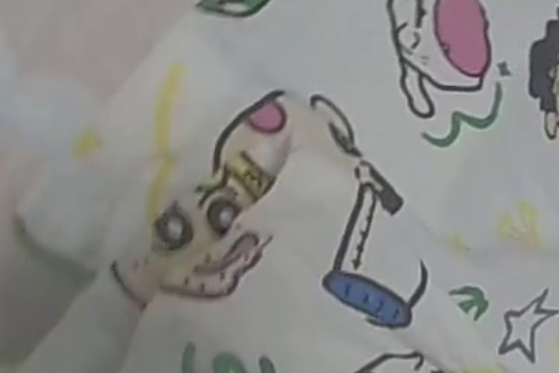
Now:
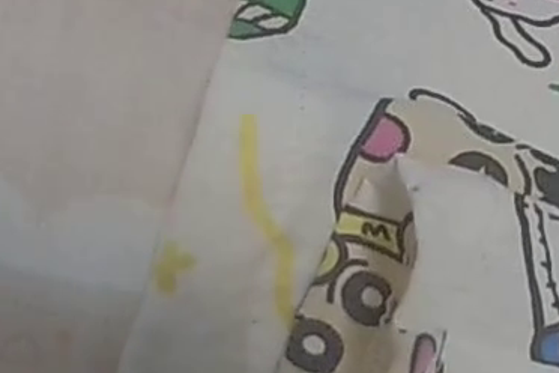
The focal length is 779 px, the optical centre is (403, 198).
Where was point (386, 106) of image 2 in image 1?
[278, 96]
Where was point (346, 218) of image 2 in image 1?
[237, 161]
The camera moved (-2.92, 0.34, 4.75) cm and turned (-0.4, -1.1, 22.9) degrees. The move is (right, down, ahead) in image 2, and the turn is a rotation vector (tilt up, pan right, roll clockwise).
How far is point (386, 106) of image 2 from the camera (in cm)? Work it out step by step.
In image 1: (278, 96)
Lens distortion: small
Corrected for the turn = (278, 96) rotated by (0.4, 1.1, -22.9) degrees = (262, 145)
Parallax in x = 262 - 386 = -124 px
Pixels from centre = 262 - 403 = -141 px
Depth = (focal length * move right - pixels from centre * move ahead) / parallax = (779 * (-2.92) - (-141) * 4.75) / (-124) = (-2274.68 - (-669.75)) / (-124) = -1604.93 / (-124) = 12.9 cm
